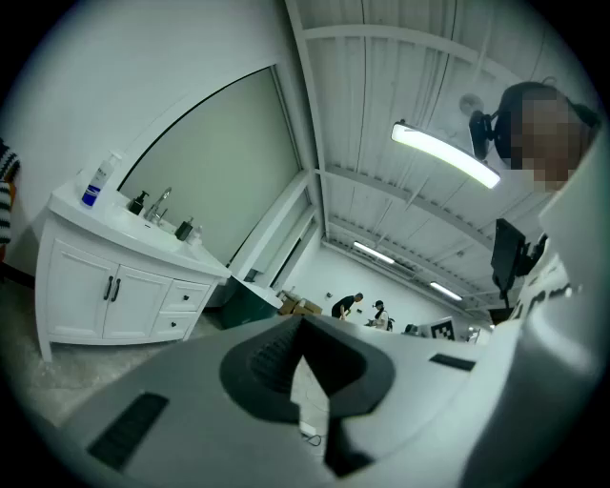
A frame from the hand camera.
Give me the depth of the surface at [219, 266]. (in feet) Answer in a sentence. From the viewpoint of this photo, the surface at [219, 266] is 3.0 ft away.
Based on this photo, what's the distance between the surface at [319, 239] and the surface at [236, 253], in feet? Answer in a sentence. From the surface at [319, 239] to the surface at [236, 253] it is 9.9 ft.
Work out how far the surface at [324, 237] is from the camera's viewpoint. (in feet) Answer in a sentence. Looking through the camera, the surface at [324, 237] is about 16.0 ft away.
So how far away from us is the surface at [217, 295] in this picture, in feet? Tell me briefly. The depth at the surface at [217, 295] is 5.2 ft.
